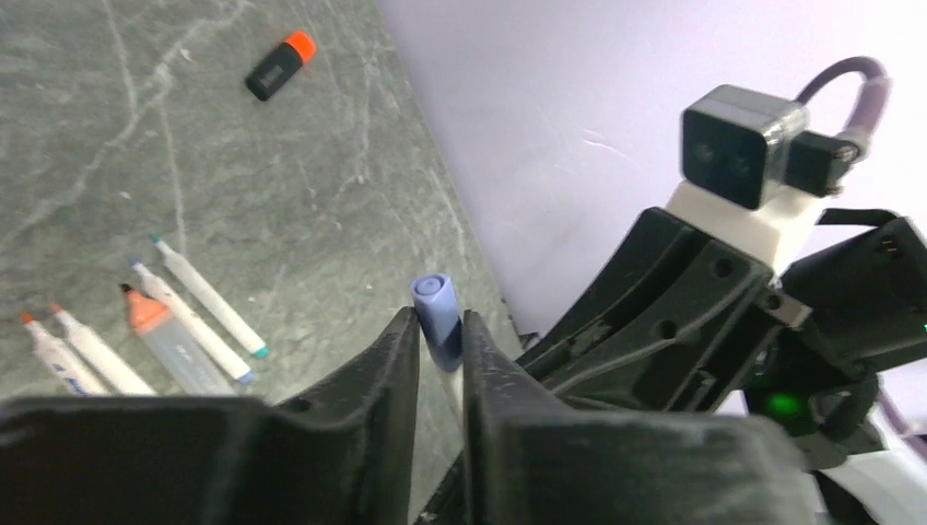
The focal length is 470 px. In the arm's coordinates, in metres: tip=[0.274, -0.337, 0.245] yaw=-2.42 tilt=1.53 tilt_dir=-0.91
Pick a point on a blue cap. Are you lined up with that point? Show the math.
Blue cap: pixel (433, 287)
Spot straight below the gripper: (114, 433)
Gap right in the image ≈ -0.017 m (as if seen from straight overhead; perspective puts the point's pixel right of the landing spot)
Gap up in the image ≈ 0.000 m
Image right, in the arm's axes = (cos(yaw), sin(yaw)) = (cos(-2.42), sin(-2.42)) = (-0.751, -0.661)
Image up, in the arm's axes = (-sin(yaw), cos(yaw)) = (0.661, -0.751)
Move = gap right × image right + gap up × image up = -0.017 × (-0.751, -0.661) + 0.000 × (0.661, -0.751) = (0.013, 0.011) m
Target = tip + move = (0.274, -0.337) + (0.013, 0.011) = (0.287, -0.326) m
Distance to move = √(0.013² + 0.011²) = 0.017 m
Lined up (within 0.02 m)? 0.017 < 0.02, so yes
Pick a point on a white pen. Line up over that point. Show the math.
White pen: pixel (178, 265)
Spot straight below the gripper: (114, 433)
Gap right in the image ≈ -0.007 m (as if seen from straight overhead; perspective puts the point's pixel right of the landing spot)
Gap up in the image ≈ 0.107 m
Image right, in the arm's axes = (cos(yaw), sin(yaw)) = (cos(-2.42), sin(-2.42)) = (-0.751, -0.661)
Image up, in the arm's axes = (-sin(yaw), cos(yaw)) = (0.661, -0.751)
Move = gap right × image right + gap up × image up = -0.007 × (-0.751, -0.661) + 0.107 × (0.661, -0.751) = (0.076, -0.076) m
Target = tip + move = (0.274, -0.337) + (0.076, -0.076) = (0.350, -0.413) m
Distance to move = √(0.076² + (-0.076)²) = 0.107 m
Lined up already (within 0.02 m)? 0.107 ≥ 0.02, so no
